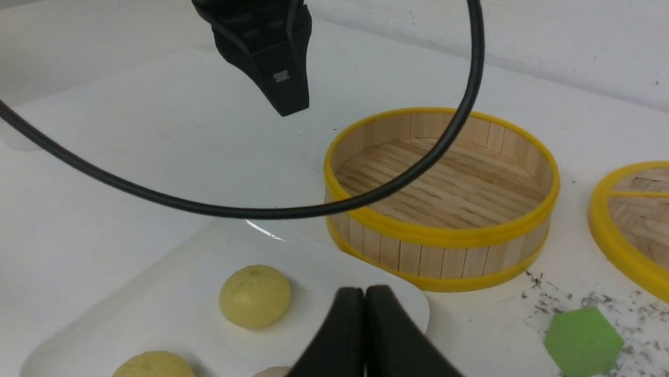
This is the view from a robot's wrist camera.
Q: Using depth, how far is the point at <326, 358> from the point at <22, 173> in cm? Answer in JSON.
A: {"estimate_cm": 67.1}
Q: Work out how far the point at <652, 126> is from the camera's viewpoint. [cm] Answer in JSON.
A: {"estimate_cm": 62.7}
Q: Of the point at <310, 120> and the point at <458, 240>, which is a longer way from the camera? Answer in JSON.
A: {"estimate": "point at <310, 120>"}
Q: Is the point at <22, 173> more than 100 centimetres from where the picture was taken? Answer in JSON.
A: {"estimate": false}
